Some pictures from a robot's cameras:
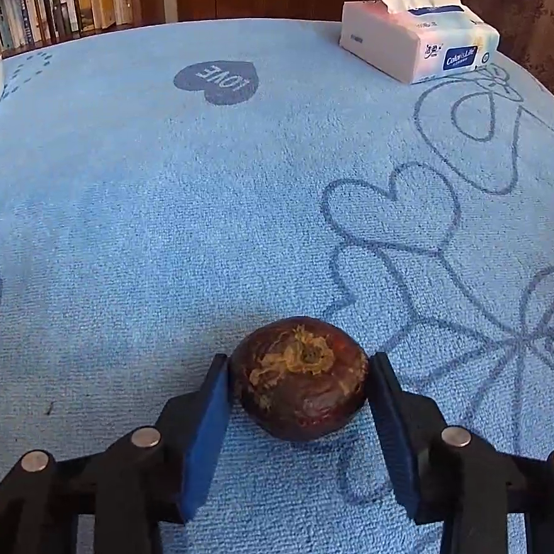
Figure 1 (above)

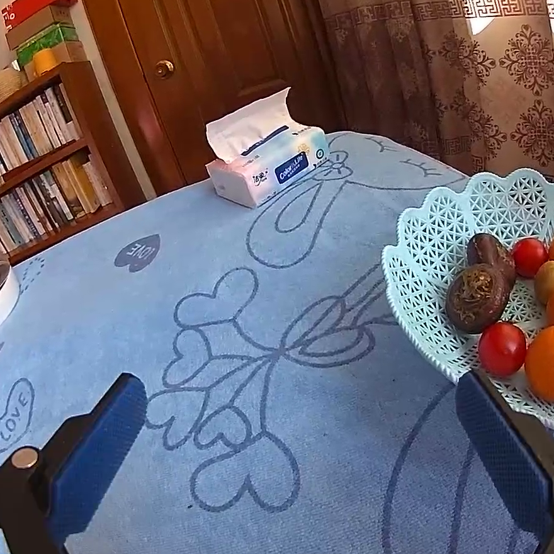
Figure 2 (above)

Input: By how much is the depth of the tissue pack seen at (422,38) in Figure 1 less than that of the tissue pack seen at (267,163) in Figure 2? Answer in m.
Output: 0.177 m
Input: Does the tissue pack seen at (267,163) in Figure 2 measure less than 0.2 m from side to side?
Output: yes
